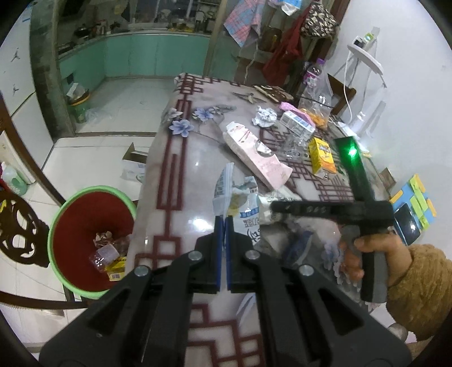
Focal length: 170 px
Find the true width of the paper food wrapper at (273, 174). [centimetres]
About 5.4 centimetres across.

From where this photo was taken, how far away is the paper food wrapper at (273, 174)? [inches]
It's about 12.5 inches away.

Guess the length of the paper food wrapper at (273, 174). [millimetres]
Best guess, 154 millimetres.

